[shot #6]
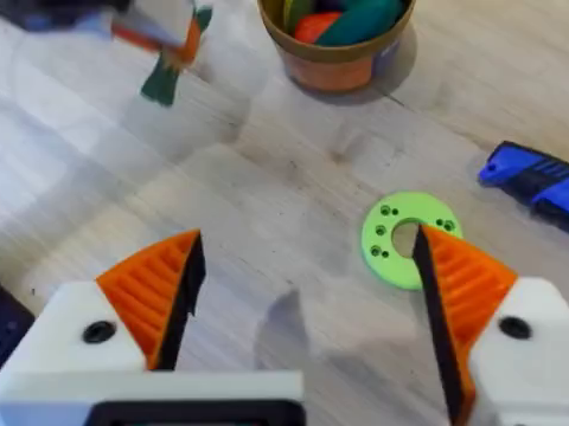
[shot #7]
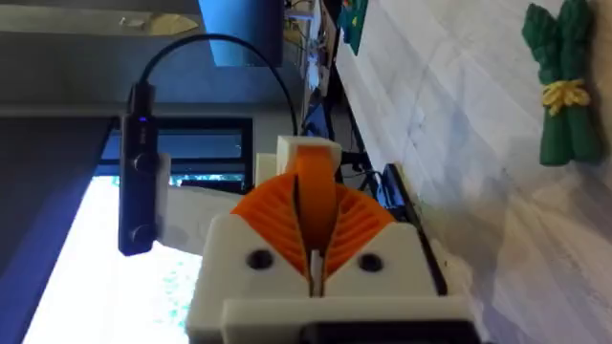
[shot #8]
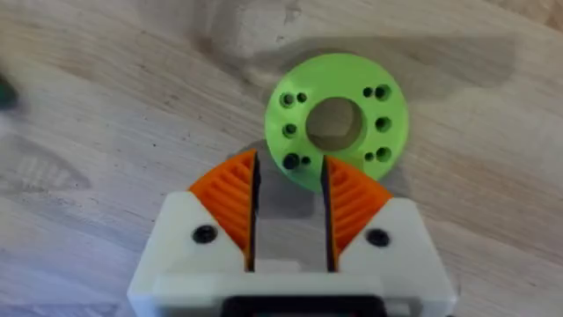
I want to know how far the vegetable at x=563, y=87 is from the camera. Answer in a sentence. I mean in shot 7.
The vegetable at x=563, y=87 sits about 195 mm away.
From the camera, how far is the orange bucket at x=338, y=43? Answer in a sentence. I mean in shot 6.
Its depth is about 359 mm.
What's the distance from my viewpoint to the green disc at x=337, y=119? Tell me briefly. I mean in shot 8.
222 mm.
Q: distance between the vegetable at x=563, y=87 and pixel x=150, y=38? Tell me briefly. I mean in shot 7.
About 3434 mm.
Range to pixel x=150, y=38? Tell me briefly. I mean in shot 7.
Roughly 3065 mm.
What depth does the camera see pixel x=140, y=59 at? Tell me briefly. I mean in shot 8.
Around 223 mm.
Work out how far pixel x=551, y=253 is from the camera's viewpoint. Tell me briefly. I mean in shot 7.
228 mm from the camera.
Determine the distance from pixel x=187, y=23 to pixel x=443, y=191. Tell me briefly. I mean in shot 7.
Just about 3424 mm.
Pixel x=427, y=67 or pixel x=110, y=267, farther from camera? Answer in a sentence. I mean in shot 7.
My answer is pixel x=110, y=267.
